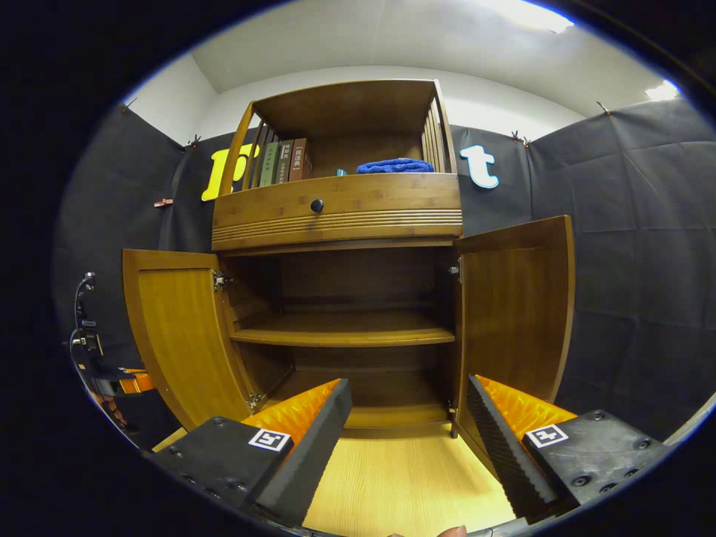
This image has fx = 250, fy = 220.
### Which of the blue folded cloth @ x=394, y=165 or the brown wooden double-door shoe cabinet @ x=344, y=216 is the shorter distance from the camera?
The brown wooden double-door shoe cabinet.

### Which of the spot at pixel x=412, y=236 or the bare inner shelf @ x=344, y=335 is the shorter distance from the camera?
The spot at pixel x=412, y=236.

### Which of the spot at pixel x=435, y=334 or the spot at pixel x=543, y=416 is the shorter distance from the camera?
The spot at pixel x=543, y=416.

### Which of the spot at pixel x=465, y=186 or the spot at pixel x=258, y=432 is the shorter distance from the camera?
The spot at pixel x=258, y=432.

